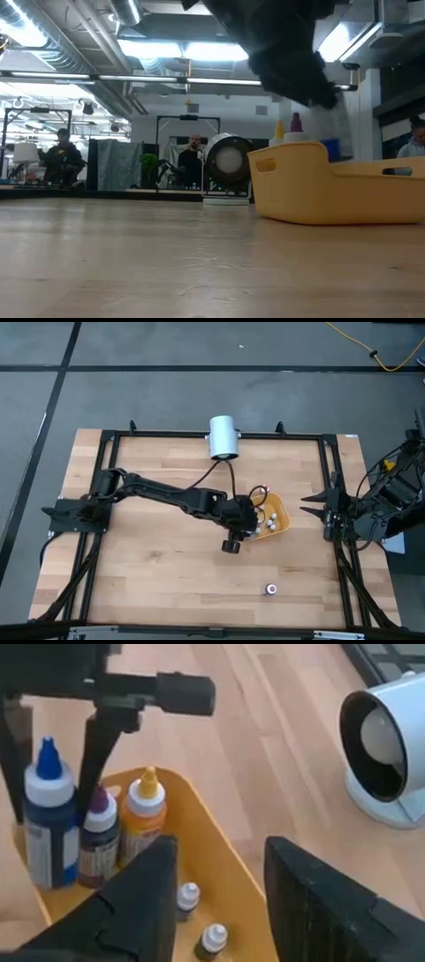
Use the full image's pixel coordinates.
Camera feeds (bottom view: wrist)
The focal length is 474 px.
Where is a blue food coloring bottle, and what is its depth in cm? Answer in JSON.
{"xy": [49, 822], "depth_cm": 28.0}
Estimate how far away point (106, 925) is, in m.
0.065
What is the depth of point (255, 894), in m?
0.334
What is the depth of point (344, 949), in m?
0.068
